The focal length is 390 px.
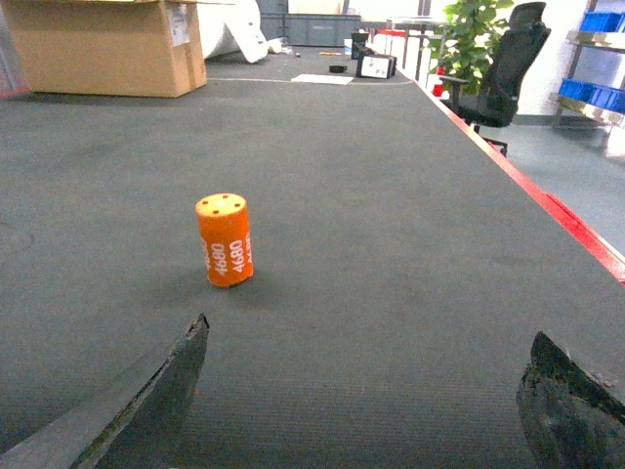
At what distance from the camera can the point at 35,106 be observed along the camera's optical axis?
1.033 meters

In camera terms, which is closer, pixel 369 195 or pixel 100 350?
pixel 100 350

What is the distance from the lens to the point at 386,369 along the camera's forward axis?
1.006 ft

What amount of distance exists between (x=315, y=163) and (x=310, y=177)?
6.9 centimetres

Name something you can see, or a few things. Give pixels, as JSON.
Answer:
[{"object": "potted plant", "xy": [476, 38]}, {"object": "office chair", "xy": [507, 63]}]

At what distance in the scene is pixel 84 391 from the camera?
0.287 m

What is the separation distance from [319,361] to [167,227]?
0.919 feet

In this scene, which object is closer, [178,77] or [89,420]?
[89,420]

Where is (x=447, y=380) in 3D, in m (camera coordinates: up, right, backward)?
(-0.105, 0.100, -0.300)

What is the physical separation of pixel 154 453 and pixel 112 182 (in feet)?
2.032

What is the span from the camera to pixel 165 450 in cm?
8.1

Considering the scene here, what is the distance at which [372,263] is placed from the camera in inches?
16.77

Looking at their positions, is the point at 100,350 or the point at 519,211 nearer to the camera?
the point at 100,350

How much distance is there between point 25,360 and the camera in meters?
0.307

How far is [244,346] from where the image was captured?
32.2 cm

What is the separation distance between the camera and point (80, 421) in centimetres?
6.7

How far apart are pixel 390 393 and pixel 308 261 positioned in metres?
0.175

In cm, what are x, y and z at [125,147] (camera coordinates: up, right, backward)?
(18.8, -37.2, -76.2)
